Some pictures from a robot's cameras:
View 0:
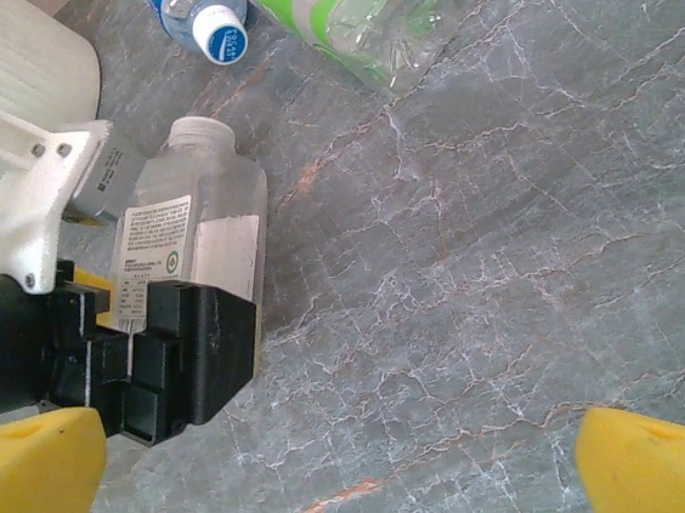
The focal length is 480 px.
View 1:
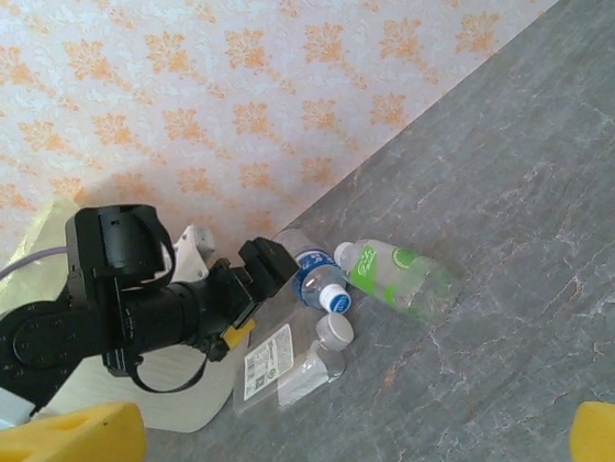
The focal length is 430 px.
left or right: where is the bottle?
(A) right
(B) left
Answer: A
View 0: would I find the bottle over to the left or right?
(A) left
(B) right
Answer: A
